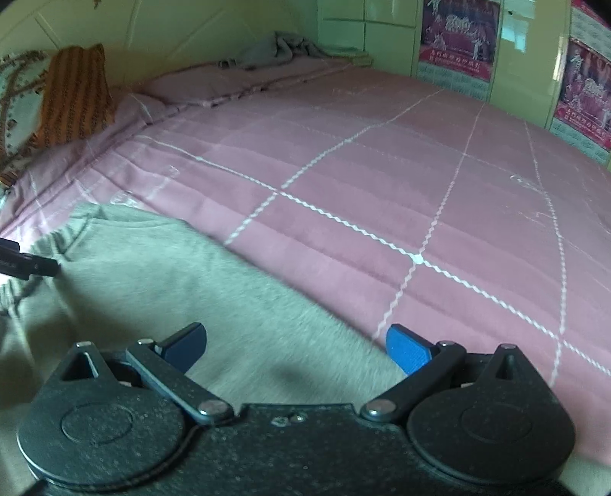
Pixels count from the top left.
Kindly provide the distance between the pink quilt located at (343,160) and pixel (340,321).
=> 0.258 meters.
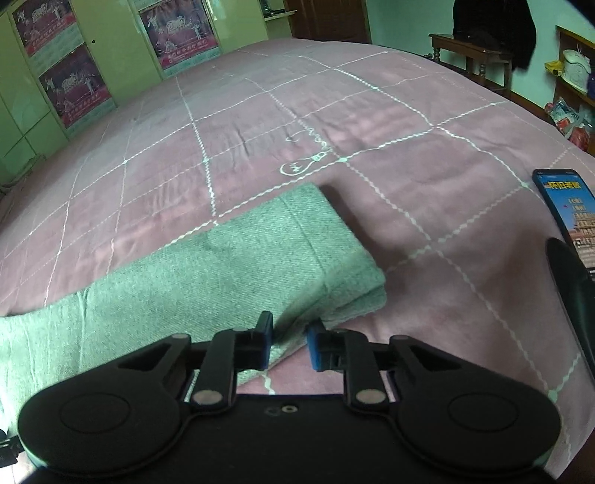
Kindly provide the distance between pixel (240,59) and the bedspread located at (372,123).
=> 0.752 meters.
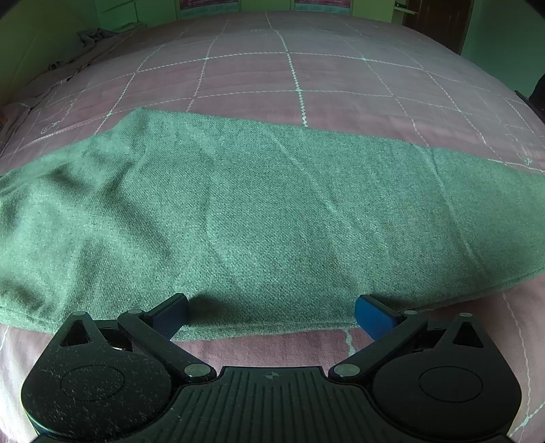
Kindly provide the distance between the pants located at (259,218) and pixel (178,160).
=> 0.105 meters.
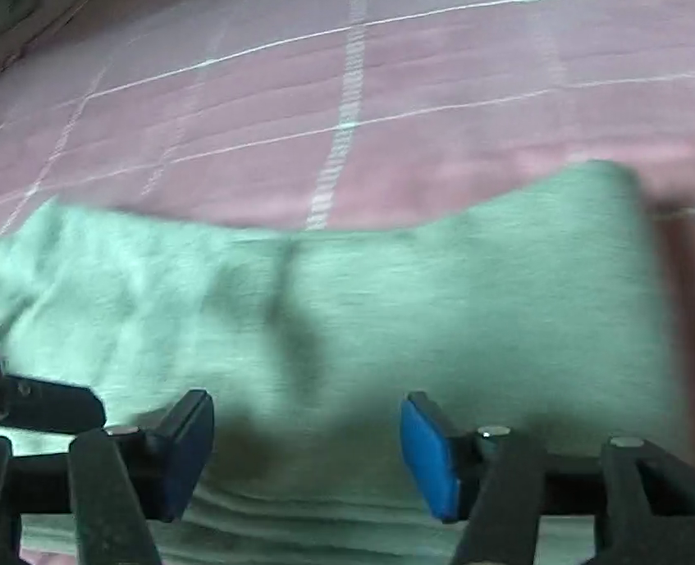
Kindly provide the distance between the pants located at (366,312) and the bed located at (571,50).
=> 0.300 meters.
